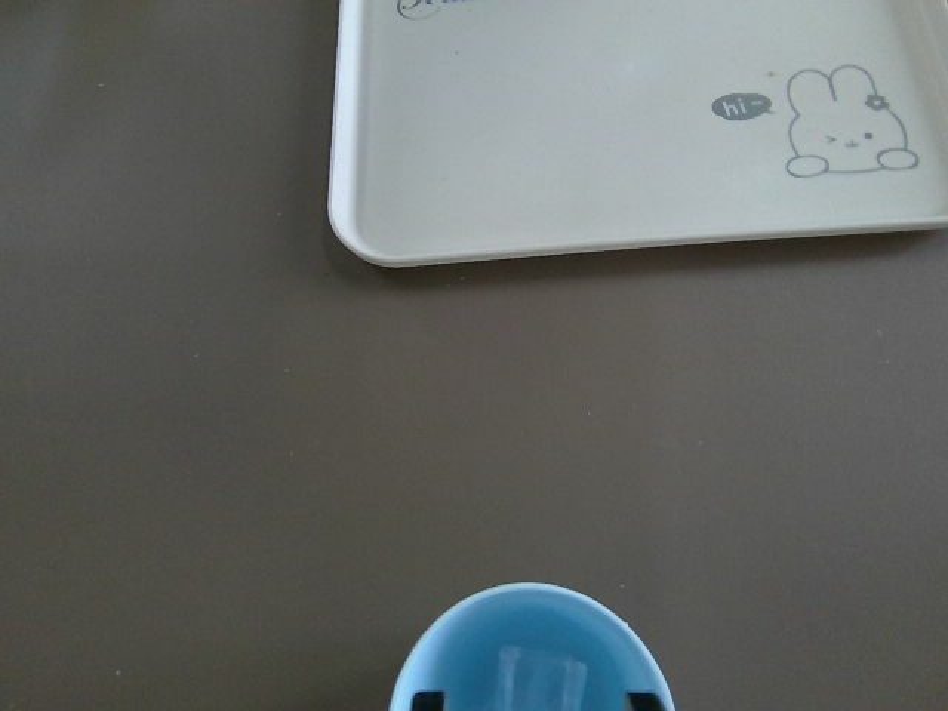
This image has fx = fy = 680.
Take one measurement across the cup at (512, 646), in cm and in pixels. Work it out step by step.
Actual span ≈ 6.5 cm
Edge pixels: (414, 646), (645, 646)
Apparent span = 645 - 414 = 231 px
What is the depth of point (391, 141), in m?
0.35
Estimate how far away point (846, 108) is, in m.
0.33
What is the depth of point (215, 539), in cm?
28.6
